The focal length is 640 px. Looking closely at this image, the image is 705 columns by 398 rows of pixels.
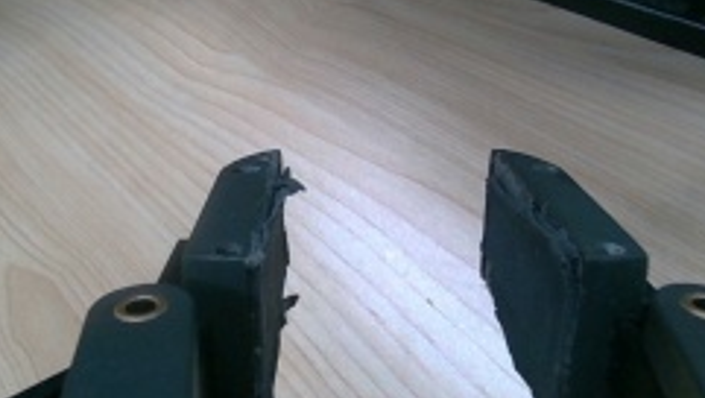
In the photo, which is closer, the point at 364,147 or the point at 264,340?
the point at 264,340

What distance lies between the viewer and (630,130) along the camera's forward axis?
0.693ft

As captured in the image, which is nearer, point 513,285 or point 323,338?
point 513,285

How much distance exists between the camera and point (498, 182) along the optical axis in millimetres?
98

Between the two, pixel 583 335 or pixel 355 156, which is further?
pixel 355 156

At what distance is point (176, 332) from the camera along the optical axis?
0.066 metres

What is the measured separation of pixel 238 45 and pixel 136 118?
0.186 ft

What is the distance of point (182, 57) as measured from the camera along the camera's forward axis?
294mm

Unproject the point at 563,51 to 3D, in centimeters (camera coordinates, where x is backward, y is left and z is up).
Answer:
(-23.7, -7.8, 5.5)

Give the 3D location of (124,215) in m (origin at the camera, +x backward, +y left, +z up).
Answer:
(-0.250, 0.091, -0.006)

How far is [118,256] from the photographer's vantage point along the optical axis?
240 millimetres

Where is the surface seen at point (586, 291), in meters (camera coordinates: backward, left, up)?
(-0.074, -0.027, -0.010)

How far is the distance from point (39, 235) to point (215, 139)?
82 mm

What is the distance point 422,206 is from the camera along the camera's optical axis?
0.217 metres

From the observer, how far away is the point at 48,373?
0.220m

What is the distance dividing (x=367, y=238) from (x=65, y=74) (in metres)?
0.192

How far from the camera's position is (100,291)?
0.764 ft

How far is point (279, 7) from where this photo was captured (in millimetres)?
295

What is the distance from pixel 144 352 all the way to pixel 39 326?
7.72 inches

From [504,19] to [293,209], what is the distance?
0.114 m

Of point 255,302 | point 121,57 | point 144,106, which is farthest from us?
point 121,57

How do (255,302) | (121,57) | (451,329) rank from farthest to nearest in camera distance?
(121,57) → (451,329) → (255,302)

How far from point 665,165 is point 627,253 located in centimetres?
14.5
